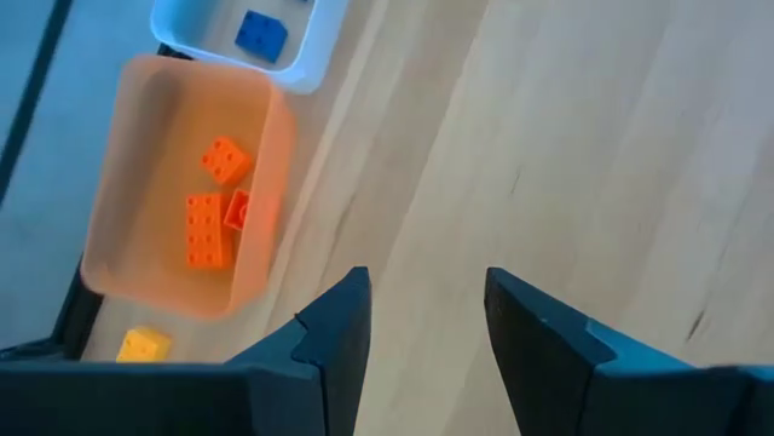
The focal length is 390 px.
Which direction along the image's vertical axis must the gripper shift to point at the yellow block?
Down.
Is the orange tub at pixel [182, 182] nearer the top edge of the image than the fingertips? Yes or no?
Yes.
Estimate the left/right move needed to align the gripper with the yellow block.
234 mm to the left.
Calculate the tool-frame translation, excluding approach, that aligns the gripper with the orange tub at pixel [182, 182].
207 mm to the left / 33 mm down.
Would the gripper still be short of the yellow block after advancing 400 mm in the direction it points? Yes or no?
No.
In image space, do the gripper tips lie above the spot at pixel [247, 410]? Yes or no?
Yes.
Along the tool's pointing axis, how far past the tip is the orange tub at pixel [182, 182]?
~259 mm.
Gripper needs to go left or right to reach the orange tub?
Left.
